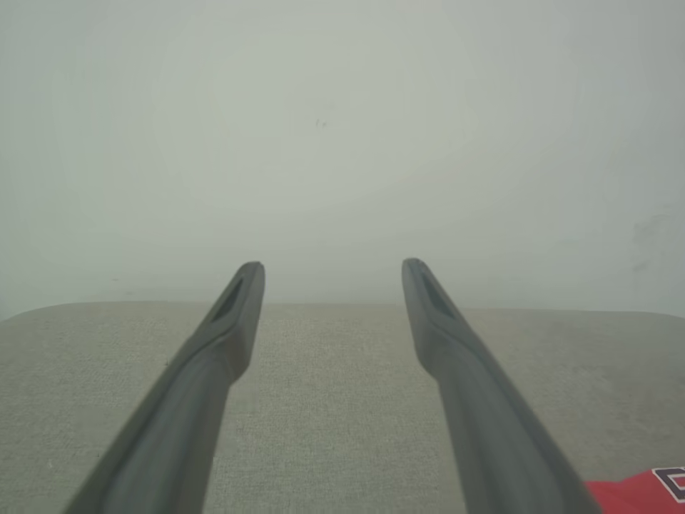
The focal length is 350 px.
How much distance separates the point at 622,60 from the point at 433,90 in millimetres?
367

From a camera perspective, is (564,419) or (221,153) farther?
(221,153)

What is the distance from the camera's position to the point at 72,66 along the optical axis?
53.9cm

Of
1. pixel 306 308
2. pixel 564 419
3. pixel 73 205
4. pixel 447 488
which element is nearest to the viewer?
pixel 447 488

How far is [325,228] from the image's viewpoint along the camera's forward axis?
2.221ft

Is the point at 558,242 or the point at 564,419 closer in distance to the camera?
the point at 564,419

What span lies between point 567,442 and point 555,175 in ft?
1.80

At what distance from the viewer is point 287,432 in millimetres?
293

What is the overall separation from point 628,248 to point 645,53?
39.8 centimetres

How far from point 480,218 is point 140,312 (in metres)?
0.61

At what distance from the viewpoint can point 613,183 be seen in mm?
698

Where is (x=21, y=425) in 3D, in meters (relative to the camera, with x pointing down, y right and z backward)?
(0.137, -0.260, -0.279)

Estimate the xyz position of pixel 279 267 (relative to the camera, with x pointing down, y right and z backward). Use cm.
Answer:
(2.0, -12.5, -69.8)

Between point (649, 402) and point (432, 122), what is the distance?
504 millimetres

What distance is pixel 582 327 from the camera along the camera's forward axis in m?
0.51

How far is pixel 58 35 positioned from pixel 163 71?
164mm

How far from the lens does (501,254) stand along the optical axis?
2.404ft

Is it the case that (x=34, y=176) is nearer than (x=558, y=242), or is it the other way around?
(x=34, y=176)

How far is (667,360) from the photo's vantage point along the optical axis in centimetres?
43.7

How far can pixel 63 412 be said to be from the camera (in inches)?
11.61

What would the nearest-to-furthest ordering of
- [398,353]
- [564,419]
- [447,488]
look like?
[447,488] < [564,419] < [398,353]

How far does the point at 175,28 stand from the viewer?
20.95 inches

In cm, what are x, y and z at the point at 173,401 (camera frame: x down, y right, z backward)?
(2.6, -3.1, -6.4)
